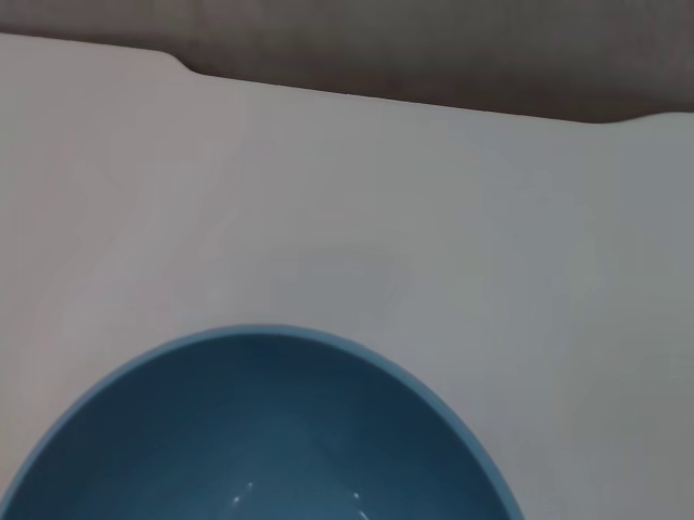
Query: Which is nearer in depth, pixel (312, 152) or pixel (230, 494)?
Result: pixel (230, 494)
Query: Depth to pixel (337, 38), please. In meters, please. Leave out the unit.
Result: 0.506
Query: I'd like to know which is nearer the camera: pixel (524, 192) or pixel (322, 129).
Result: pixel (524, 192)
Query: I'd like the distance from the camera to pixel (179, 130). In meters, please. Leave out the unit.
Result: 0.500
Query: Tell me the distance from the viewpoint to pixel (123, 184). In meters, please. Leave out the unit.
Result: 0.463
